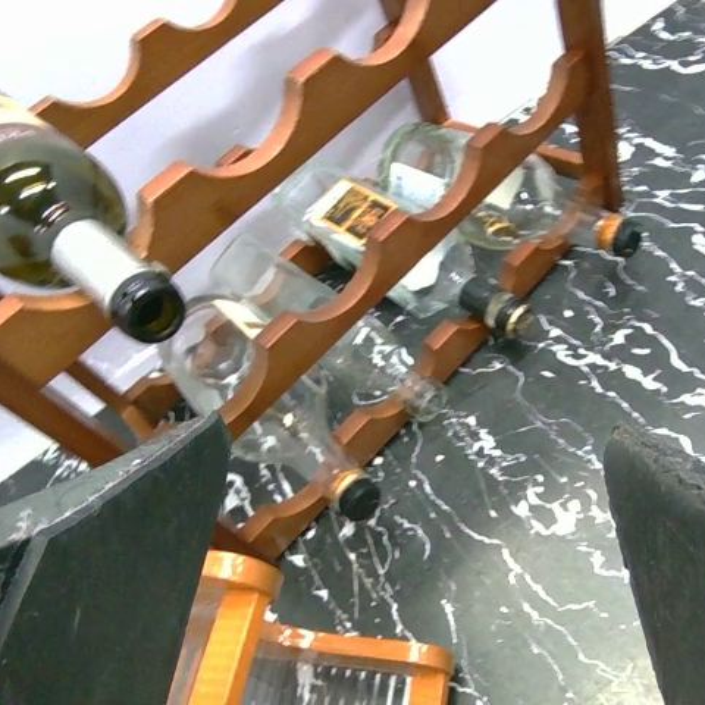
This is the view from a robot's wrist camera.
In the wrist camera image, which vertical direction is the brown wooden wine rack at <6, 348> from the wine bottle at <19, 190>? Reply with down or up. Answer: down
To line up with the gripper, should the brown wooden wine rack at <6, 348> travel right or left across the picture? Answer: right
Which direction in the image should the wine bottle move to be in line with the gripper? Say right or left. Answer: right
